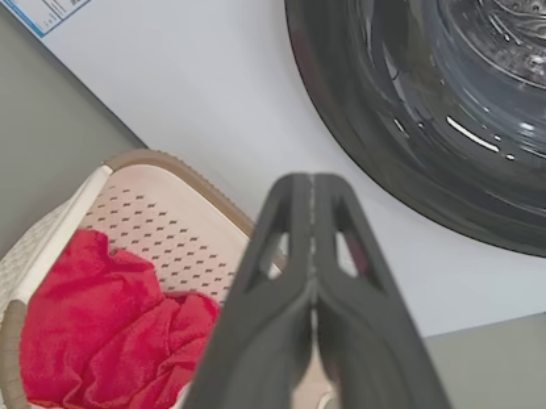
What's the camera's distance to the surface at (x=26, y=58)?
65.7 centimeters.
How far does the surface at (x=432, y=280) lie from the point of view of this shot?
73.1 centimeters.
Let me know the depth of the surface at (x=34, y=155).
62.9 centimeters.
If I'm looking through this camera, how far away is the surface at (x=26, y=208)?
60.5 centimeters.
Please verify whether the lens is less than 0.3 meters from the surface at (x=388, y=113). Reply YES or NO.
NO.
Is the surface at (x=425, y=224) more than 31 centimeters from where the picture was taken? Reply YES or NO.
YES.
